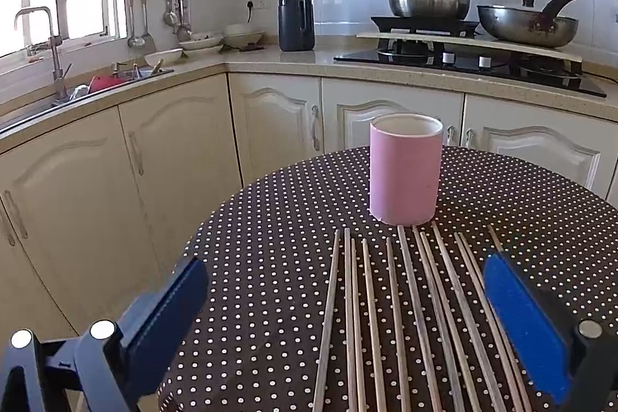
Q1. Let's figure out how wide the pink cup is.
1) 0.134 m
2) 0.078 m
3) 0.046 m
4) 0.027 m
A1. 2

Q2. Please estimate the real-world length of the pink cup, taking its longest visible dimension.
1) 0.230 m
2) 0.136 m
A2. 2

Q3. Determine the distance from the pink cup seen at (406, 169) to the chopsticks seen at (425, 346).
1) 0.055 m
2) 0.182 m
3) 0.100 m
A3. 2

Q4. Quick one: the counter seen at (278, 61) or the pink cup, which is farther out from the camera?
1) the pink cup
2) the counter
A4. 2

